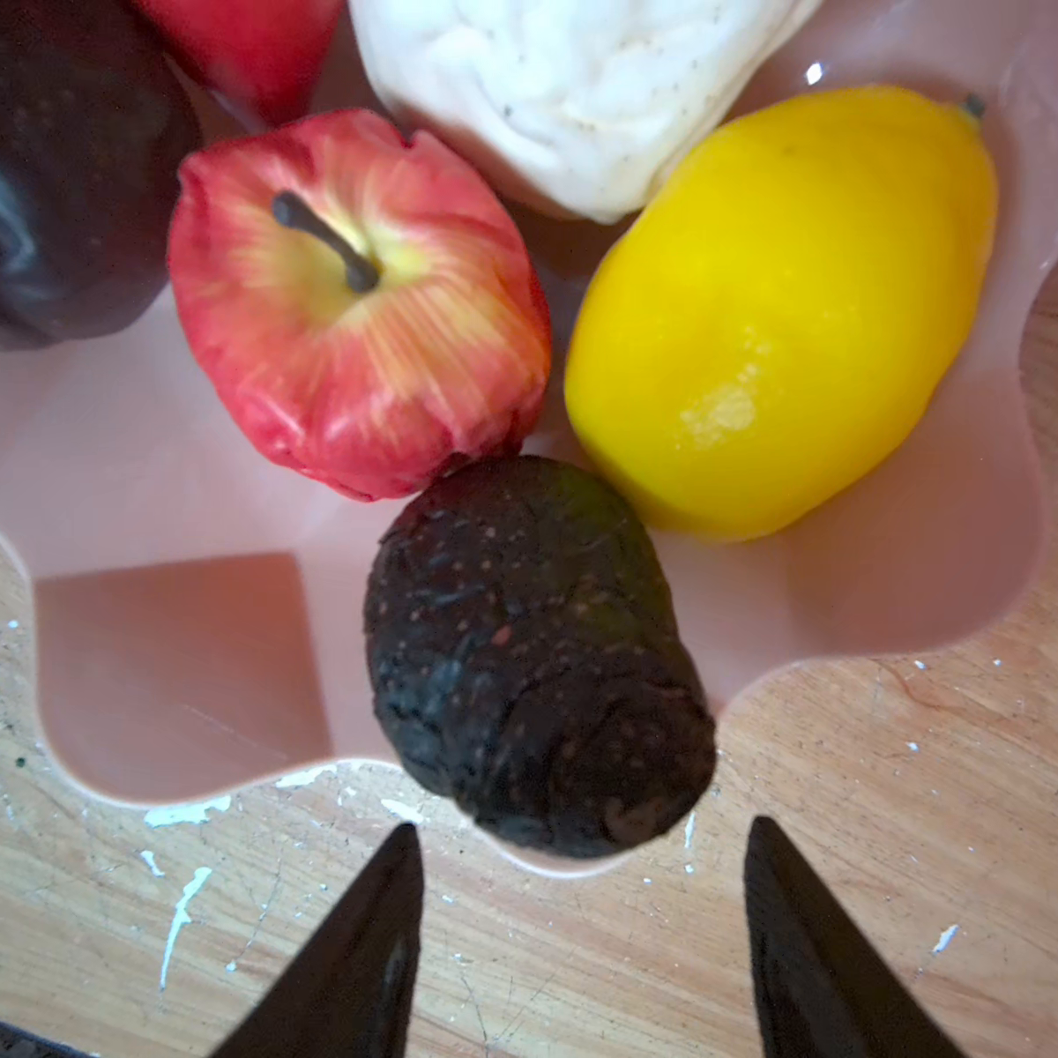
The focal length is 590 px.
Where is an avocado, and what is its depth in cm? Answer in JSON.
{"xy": [539, 659], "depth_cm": 8.3}
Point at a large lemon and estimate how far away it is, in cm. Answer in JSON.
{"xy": [776, 312], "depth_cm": 9.1}
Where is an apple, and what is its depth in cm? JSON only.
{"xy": [355, 302], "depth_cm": 9.7}
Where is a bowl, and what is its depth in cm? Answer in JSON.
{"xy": [172, 659], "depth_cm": 12.8}
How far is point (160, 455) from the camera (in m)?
0.14
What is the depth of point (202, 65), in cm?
10.7
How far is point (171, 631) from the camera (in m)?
0.13
